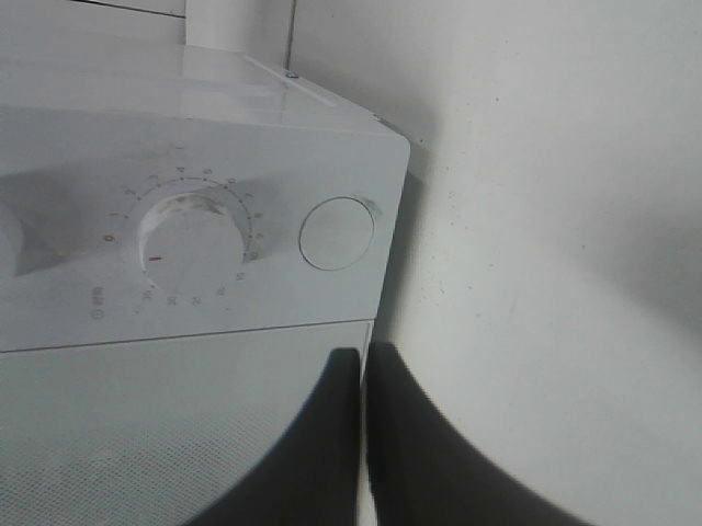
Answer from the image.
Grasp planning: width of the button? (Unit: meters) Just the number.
0.034
